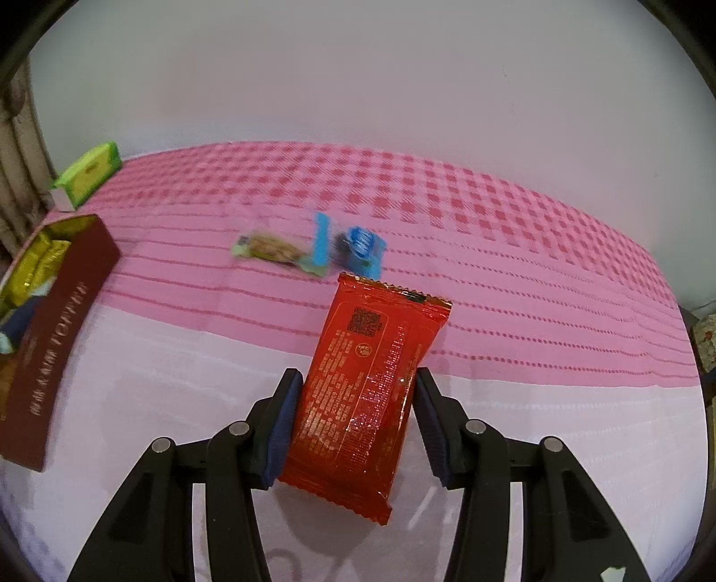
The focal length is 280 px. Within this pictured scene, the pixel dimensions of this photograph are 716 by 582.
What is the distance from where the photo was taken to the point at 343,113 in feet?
0.925

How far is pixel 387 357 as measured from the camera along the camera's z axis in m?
0.116

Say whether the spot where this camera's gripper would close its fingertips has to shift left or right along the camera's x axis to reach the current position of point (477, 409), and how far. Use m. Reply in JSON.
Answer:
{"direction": "right", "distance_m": 0.067}

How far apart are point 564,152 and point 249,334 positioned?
0.410 meters

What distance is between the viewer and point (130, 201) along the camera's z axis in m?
0.245

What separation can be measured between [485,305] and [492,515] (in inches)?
6.13

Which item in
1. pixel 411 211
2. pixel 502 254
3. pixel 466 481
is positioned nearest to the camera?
pixel 466 481

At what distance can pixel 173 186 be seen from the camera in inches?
10.15

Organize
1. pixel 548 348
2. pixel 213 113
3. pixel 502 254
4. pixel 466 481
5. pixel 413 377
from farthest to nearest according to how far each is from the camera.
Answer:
pixel 213 113 → pixel 502 254 → pixel 548 348 → pixel 413 377 → pixel 466 481

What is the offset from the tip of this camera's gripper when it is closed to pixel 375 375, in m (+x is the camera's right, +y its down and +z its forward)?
(0.007, -0.007, -0.019)

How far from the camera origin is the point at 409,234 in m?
0.214

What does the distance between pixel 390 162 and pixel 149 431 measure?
338 mm

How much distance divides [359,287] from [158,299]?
15.0 centimetres

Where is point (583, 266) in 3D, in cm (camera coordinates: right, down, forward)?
(24.4, -4.0, 21.7)

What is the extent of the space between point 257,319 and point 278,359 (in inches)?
1.20

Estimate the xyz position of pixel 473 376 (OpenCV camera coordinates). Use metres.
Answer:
(0.069, 0.043, 0.147)

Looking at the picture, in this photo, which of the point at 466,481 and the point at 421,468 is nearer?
the point at 466,481

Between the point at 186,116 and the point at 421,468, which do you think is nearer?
the point at 421,468

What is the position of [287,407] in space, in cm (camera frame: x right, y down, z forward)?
(-2.5, 3.7, 9.2)

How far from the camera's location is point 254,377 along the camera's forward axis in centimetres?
14.1

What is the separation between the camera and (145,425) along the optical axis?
11.4cm

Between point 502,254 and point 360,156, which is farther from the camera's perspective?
point 360,156

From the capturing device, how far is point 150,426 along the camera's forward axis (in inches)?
4.50

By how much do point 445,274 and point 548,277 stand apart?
107mm

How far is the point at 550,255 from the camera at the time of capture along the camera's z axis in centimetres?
21.9

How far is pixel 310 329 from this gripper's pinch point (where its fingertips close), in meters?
0.047

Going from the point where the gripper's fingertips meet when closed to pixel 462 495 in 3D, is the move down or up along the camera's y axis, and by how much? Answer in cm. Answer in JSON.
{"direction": "down", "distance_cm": 6.1}
